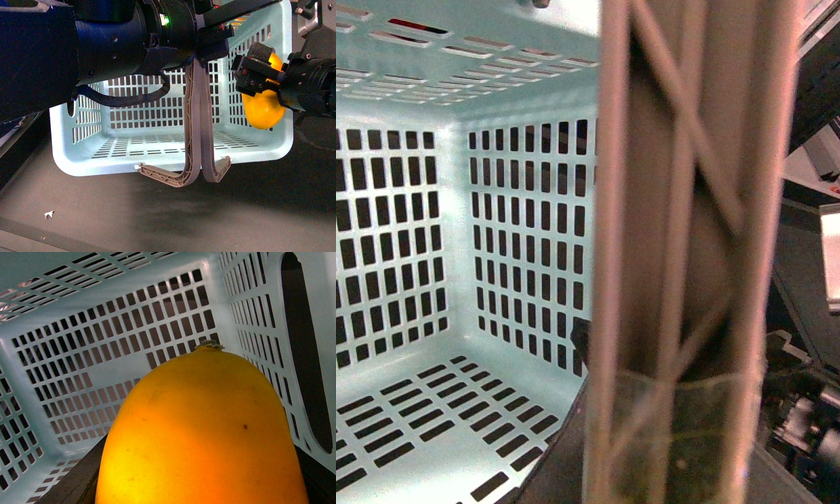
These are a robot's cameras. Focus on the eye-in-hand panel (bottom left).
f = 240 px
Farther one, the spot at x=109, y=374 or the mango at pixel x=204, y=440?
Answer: The spot at x=109, y=374.
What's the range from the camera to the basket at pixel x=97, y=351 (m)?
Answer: Around 0.318 m.
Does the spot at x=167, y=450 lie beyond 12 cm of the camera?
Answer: No.
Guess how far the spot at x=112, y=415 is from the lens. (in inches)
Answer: Around 13.3 in.
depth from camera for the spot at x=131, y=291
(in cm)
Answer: Around 28.6 cm.
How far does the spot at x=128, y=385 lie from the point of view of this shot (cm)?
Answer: Around 32.2 cm.
